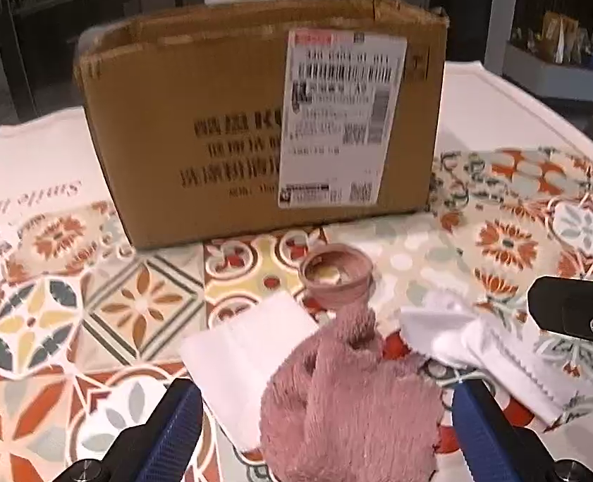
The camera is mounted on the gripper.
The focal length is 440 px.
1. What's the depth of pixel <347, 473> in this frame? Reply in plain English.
From the viewpoint of this photo, pixel <347, 473> is 16.3 cm away.
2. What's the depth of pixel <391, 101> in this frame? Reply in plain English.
From the viewpoint of this photo, pixel <391, 101> is 26.8 cm away.
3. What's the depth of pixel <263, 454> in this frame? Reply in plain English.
From the viewpoint of this photo, pixel <263, 454> is 18.4 cm away.
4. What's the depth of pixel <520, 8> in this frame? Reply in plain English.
From the viewpoint of this photo, pixel <520, 8> is 201.5 cm away.
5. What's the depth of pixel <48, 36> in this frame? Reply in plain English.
From the viewpoint of this photo, pixel <48, 36> is 270.6 cm away.
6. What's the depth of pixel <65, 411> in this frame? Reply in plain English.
From the viewpoint of this photo, pixel <65, 411> is 21.5 cm away.
